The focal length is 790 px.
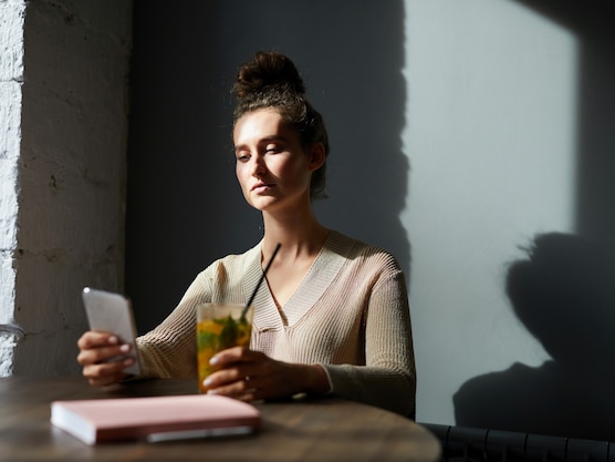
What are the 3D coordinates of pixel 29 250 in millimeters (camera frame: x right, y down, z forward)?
(-644, 46, 1843)

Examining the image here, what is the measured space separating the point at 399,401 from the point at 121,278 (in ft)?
3.49

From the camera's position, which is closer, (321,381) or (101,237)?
(321,381)

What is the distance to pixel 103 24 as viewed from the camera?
81.9 inches

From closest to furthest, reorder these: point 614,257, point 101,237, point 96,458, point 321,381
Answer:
point 96,458 < point 321,381 < point 614,257 < point 101,237

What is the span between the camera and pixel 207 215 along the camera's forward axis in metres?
2.08

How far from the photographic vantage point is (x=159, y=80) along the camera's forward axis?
2.15 meters

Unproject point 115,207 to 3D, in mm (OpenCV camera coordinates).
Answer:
(-516, -62, 2139)

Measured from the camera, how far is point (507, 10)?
1793 millimetres

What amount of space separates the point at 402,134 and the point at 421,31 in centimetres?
25

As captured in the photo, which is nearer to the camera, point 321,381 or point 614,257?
point 321,381

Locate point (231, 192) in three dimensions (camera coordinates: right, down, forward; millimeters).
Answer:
(-197, -101, 2062)

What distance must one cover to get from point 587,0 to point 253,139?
80cm

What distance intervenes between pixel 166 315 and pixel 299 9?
2.84ft

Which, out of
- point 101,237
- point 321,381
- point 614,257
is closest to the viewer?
point 321,381

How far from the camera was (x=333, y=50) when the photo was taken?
1.96 m

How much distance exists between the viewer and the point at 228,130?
2076mm

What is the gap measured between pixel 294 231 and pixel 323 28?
0.60 meters

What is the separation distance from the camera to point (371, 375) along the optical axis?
4.21 ft

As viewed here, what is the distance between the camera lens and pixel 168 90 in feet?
7.03

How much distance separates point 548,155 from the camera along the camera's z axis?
5.71ft

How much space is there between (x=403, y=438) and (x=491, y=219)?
3.28 feet

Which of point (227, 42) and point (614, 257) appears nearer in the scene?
point (614, 257)
